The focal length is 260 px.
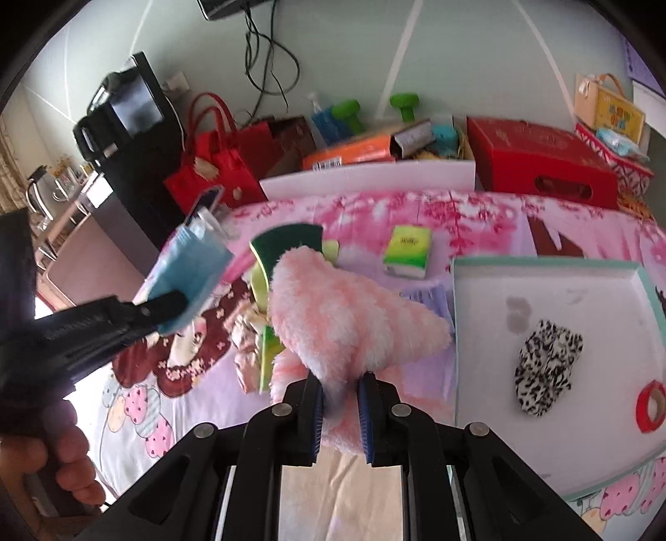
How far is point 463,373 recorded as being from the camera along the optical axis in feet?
0.63

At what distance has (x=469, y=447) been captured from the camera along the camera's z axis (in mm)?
57

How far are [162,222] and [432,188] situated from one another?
654mm

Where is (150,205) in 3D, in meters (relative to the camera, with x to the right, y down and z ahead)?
(-0.492, -0.234, 0.513)

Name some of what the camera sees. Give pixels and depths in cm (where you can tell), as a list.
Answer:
- shallow white box (541, 283): 21.1 cm
- green tissue pack (406, 250): 26.9 cm
- red tape roll (652, 406)
- black-and-white scrunchie (545, 366): 13.4 cm
- green-and-yellow sponge (287, 241)

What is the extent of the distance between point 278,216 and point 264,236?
198 millimetres

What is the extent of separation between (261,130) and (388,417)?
0.57m

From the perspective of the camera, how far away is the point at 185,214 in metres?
0.59

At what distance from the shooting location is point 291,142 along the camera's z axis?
1.820ft

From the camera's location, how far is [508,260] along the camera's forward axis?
21.7 centimetres

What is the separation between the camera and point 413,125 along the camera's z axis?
14.88 inches

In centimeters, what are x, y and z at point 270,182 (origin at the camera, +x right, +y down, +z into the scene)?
(-13.2, -21.9, 45.8)

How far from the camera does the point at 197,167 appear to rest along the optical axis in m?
0.47

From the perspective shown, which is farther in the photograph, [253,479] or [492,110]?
[492,110]

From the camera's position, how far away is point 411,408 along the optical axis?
0.08 meters

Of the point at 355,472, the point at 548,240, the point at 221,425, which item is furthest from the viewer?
the point at 548,240

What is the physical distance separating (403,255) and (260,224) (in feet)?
0.87

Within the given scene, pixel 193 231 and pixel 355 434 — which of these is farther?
pixel 193 231
